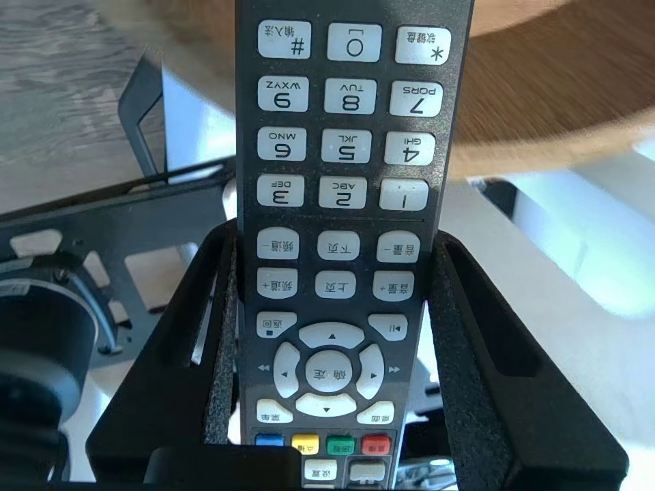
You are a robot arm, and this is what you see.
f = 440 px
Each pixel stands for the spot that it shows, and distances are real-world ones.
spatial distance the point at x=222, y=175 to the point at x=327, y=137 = 22.0 cm.
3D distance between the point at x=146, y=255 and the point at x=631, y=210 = 31.1 cm.
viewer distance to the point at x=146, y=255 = 32.5 cm.
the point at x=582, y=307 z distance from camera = 20.1 cm.
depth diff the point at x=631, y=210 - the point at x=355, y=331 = 12.4 cm.
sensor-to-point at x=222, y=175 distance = 31.4 cm.
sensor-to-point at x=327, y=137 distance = 10.9 cm.
